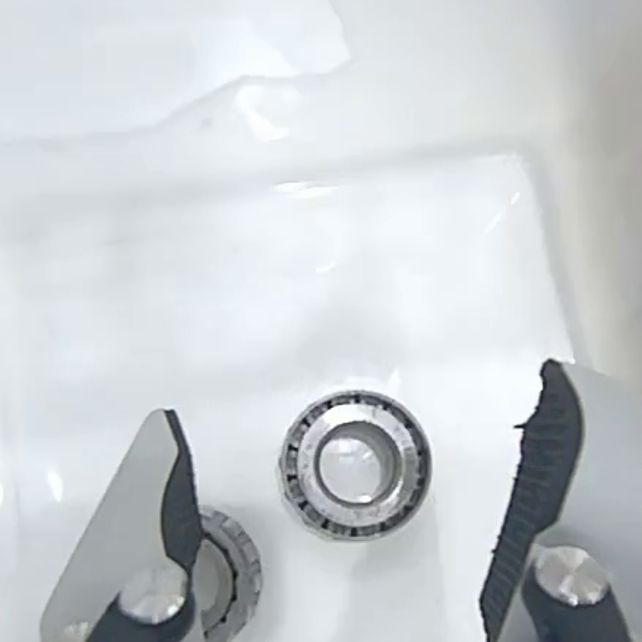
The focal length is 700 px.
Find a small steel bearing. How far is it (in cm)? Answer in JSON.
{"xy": [356, 468], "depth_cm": 18.7}
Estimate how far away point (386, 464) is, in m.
0.183
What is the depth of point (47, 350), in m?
0.191
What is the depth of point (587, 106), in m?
0.177
